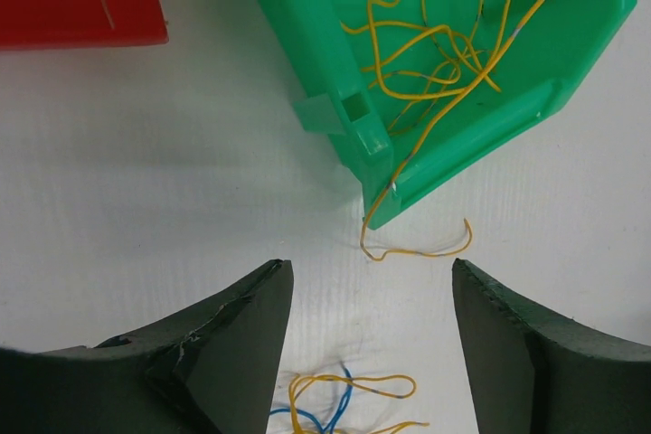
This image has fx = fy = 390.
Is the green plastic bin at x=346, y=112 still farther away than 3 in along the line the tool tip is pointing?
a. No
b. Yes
a.
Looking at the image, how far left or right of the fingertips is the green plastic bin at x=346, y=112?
Left by 0.3 in
